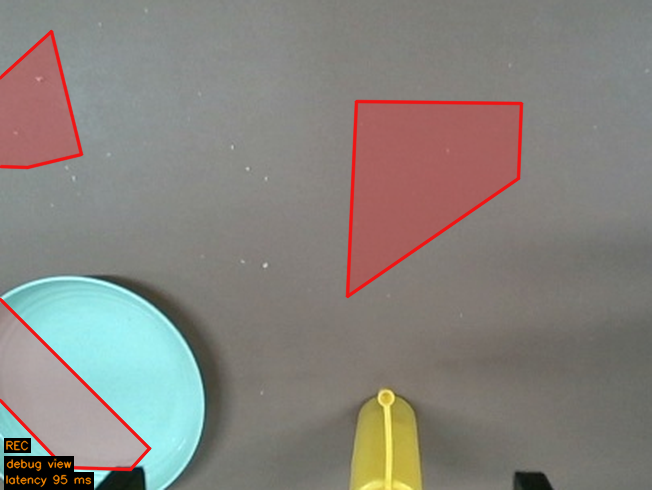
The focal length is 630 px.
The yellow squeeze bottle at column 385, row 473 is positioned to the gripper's right.
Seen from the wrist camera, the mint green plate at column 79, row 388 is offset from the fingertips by 23.3 centimeters to the left.
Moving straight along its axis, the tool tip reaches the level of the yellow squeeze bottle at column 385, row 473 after 22.3 centimeters.
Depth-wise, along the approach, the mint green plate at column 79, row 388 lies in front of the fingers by 34.3 centimeters.
